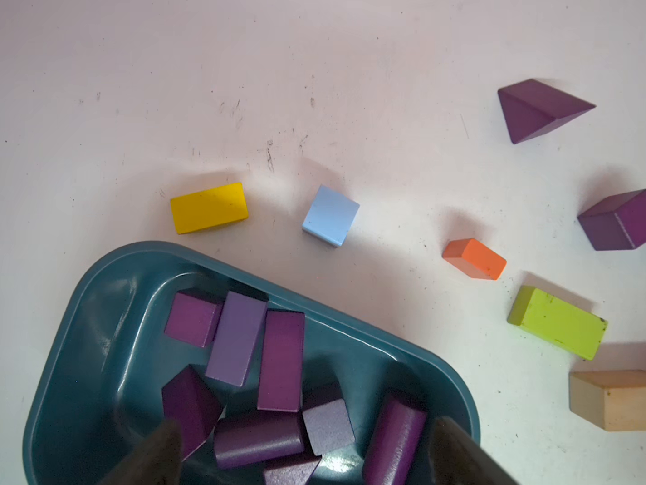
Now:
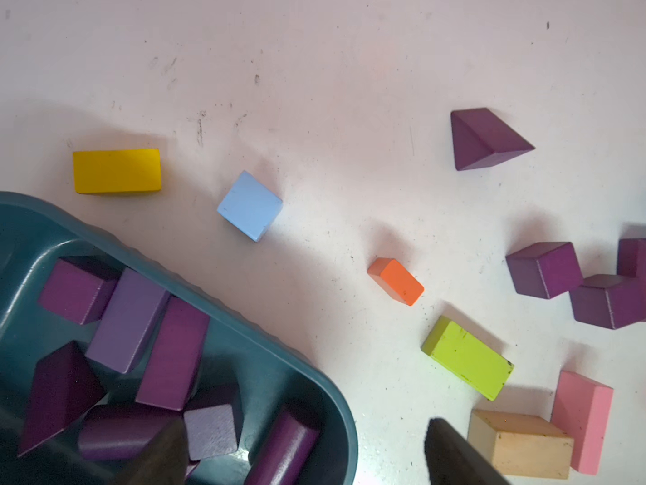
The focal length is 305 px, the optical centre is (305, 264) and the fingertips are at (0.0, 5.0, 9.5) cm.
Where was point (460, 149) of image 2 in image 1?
[514, 123]
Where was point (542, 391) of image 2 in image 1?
[640, 343]
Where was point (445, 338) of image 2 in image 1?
[532, 306]
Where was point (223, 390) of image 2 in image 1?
[329, 388]
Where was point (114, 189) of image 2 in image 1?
[208, 224]
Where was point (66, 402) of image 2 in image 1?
[200, 419]
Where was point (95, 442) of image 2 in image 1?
[228, 451]
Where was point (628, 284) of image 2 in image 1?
out of view
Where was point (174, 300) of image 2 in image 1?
[271, 314]
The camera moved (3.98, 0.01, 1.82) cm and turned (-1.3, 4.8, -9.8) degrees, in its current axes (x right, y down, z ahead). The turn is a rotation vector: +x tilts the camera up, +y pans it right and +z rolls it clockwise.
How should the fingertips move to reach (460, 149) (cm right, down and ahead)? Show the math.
Same point in image 1: (514, 123)
Lens distortion: small
Corrected for the turn = (514, 123) rotated by (1.3, -4.8, 9.8) degrees = (500, 156)
Disparity in x = 500 - 460 = 40 px
Pixels from centre = 500 - 305 = 195 px
Depth = (focal length * move right - pixels from centre * move ahead) / disparity = (305 * 3.98 - 195 * 1.82) / 40 = (1213.9 - 354.9) / 40 = 859 / 40 = 21.5 cm
Right of the camera: about 10.9 cm
Down from the camera: about -7.5 cm
From the fingertips = (right, down, depth) - fingertips = (10.9, -7.5, 21.5) - (0.0, 5.0, 9.5) = (10.9, -12.5, 12.0) cm
Would closing now pinch that exact spot? no
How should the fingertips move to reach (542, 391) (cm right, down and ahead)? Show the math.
Same point in image 1: (640, 343)
Lens distortion: small
Corrected for the turn = (640, 343) rotated by (1.3, -4.8, 9.8) degrees = (571, 379)
Disparity in x = 571 - 542 = 29 px
Pixels from centre = 571 - 305 = 266 px
Depth = (focal length * move right - pixels from centre * move ahead) / disparity = (305 * 3.98 - 266 * 1.82) / 29 = (1213.9 - 484.12) / 29 = 729.78 / 29 = 25.2 cm
Right of the camera: about 19.7 cm
Down from the camera: about 9.9 cm
From the fingertips = (right, down, depth) - fingertips = (19.7, 9.9, 25.2) - (0.0, 5.0, 9.5) = (19.7, 4.9, 15.7) cm
Would closing now pinch that exact spot? no
